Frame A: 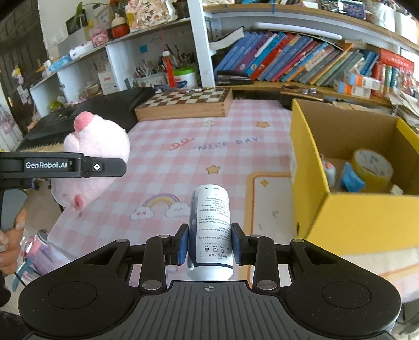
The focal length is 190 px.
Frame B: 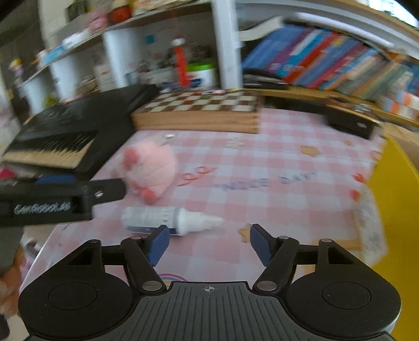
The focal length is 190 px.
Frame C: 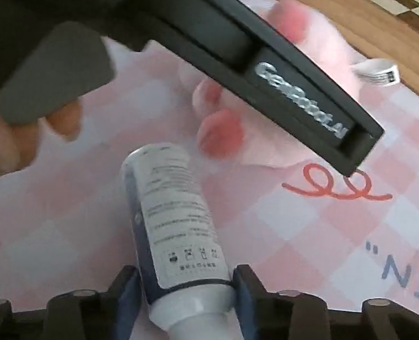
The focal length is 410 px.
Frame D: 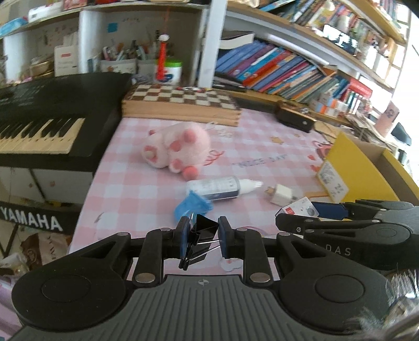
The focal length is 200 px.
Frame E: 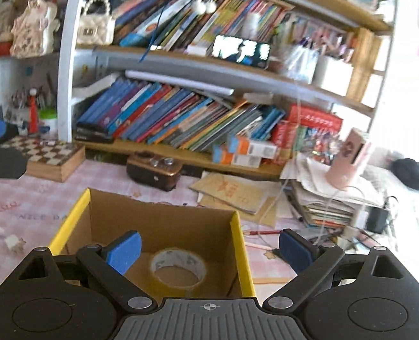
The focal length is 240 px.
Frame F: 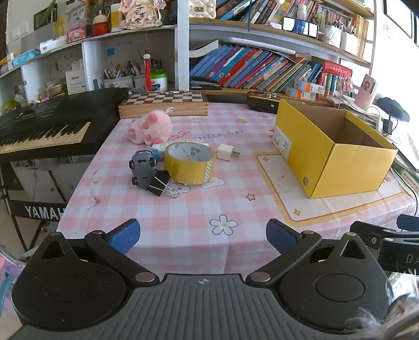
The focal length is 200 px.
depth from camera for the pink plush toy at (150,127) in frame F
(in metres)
approx. 0.413 meters

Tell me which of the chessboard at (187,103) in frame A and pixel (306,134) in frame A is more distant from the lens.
the chessboard at (187,103) in frame A

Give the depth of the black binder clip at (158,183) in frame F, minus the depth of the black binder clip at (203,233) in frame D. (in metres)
0.179 meters

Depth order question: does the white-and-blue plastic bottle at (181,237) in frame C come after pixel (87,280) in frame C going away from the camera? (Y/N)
N

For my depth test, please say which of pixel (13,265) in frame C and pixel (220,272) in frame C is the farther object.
pixel (13,265) in frame C

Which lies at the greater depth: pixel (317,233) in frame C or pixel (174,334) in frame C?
pixel (317,233) in frame C

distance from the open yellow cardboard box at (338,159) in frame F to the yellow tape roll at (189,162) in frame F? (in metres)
approx. 0.247 meters

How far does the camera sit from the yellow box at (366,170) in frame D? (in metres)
approx. 0.247 meters

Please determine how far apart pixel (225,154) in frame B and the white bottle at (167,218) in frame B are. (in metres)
approx. 0.170 meters

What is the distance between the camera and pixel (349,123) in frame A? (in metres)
approx. 0.276 meters

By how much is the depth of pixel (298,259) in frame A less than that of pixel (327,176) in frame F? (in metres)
0.218 meters

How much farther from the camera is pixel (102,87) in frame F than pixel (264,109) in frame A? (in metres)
0.236 meters

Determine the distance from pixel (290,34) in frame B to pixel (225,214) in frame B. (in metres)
approx. 0.497 meters

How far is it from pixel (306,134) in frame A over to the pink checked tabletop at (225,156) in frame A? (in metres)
approx. 0.196 meters

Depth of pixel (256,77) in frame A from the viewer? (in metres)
approx. 0.619 meters

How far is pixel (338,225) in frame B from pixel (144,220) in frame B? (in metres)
approx. 0.232 meters

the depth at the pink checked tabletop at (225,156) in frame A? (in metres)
approx. 0.385 meters

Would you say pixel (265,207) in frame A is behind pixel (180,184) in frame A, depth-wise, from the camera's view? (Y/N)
N

